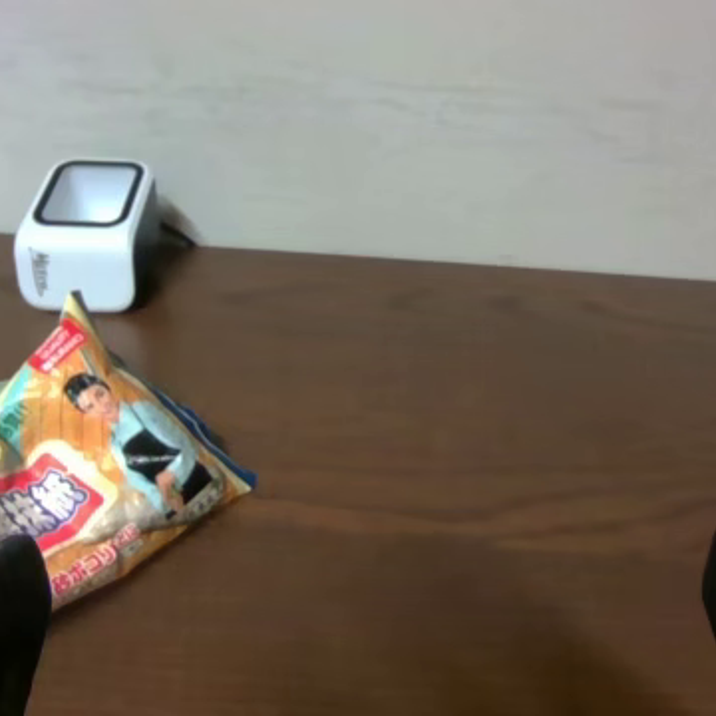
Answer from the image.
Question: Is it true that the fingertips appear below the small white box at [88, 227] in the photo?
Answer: yep

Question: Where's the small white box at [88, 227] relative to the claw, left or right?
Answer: left

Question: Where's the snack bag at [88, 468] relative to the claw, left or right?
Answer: left

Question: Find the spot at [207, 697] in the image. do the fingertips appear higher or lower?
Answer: higher

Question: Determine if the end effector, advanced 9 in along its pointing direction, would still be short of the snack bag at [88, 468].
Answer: nope

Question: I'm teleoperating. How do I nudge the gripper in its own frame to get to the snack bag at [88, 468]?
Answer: left by 0.121 m, down by 0.090 m, forward by 0.162 m

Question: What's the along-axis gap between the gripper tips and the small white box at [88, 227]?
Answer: 0.392 m

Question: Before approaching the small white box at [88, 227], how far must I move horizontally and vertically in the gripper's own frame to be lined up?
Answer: left by 0.204 m, down by 0.039 m

